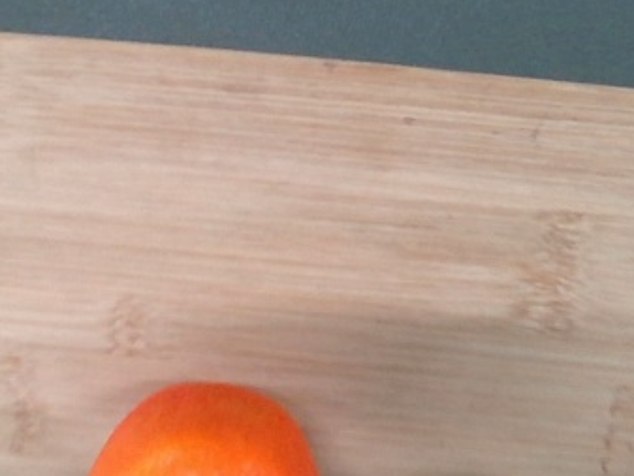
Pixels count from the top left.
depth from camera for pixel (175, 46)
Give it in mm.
216 mm.
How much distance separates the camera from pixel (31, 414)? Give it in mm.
218 mm.
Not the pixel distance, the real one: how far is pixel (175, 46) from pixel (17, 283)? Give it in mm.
85 mm.
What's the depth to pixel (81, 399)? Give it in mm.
218 mm.
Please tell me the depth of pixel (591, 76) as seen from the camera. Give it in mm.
228 mm.
